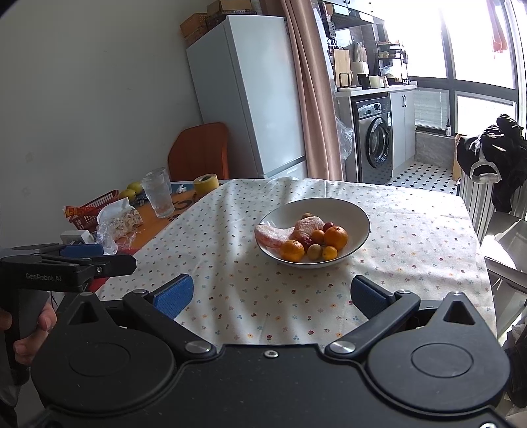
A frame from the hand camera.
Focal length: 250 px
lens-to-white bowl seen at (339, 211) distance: 48 centimetres
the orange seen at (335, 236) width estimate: 4 centimetres
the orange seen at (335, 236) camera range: 40 centimetres
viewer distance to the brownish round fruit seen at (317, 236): 43 centimetres
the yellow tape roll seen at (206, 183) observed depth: 74 centimetres
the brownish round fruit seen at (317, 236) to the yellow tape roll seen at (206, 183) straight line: 44 centimetres
